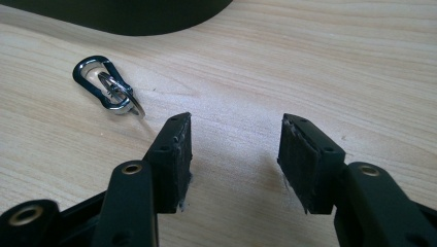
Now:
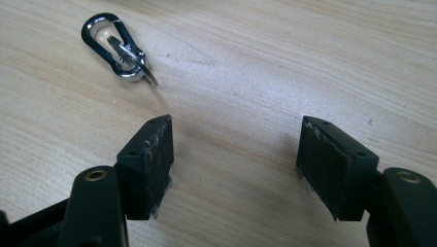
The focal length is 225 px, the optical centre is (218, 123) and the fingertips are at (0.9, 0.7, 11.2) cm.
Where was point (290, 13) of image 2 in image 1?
[261, 50]
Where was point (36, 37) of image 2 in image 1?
[28, 79]
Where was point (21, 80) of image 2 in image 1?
[9, 119]
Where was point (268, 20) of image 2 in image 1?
[243, 55]
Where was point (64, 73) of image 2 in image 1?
[53, 110]
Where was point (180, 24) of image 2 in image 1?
[165, 62]
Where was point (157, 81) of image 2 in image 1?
[144, 112]
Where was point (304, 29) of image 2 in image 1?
[275, 62]
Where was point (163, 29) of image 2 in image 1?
[149, 67]
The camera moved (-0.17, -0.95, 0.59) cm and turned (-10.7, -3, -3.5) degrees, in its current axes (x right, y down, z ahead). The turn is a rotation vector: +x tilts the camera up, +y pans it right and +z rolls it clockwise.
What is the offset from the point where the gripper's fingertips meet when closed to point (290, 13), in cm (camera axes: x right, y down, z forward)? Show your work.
Same point in image 1: (261, 50)
Lens distortion: small
Corrected for the turn = (261, 50) rotated by (10.7, 3, 3.5) degrees = (284, 2)
Disparity in y = 2 − 13 = -11 px
Pixels from centre = 2 − 123 = -121 px
Depth = (focal length × move down − pixels from centre × move ahead) / disparity = (225 × (-0.95) − (-121) × 0.59) / (-11) = (-213.75 − (-71.39)) / (-11) = -142.36 / (-11) = 12.9 cm
Right of the camera = (x − centre x) × depth / focal length = (290 − 218) × 12.9 / 225 = 4.1 cm
Down from the camera = (y − centre y) × depth / focal length = (13 − 123) × 12.9 / 225 = -6.3 cm
From the fingertips = (right, down, depth) − fingertips = (4.1, -6.3, 12.9) − (0.9, 0.7, 11.2) = (3.2, -7.0, 1.7) cm
Is that point where the fingertips would close? no
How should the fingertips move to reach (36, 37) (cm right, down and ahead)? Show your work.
Same point in image 1: (28, 79)
Lens distortion: small
Corrected for the turn = (28, 79) rotated by (10.7, 3, 3.5) degrees = (41, 24)
Disparity in y = 24 − 37 = -13 px
Pixels from centre = 24 − 123 = -99 px
Depth = (focal length × move down − pixels from centre × move ahead) / disparity = (225 × (-0.95) − (-99) × 0.59) / (-13) = (-213.75 − (-58.41)) / (-13) = -155.34 / (-13) = 11.9 cm
Right of the camera = (x − centre x) × depth / focal length = (36 − 218) × 11.9 / 225 = -9.6 cm
Down from the camera = (y − centre y) × depth / focal length = (37 − 123) × 11.9 / 225 = -4.5 cm
From the fingertips = (right, down, depth) − fingertips = (-9.6, -4.5, 11.9) − (0.9, 0.7, 11.2) = (-10.5, -5.2, 0.7) cm
Is that point where the fingertips would close? no
